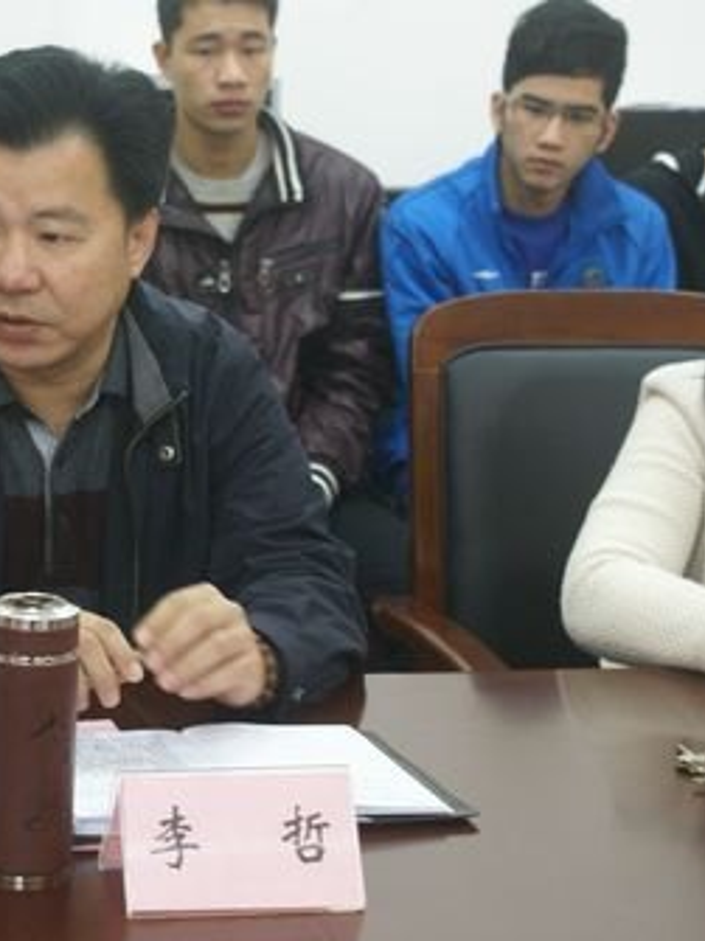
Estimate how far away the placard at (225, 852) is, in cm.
188.4
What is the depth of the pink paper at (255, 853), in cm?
188.4
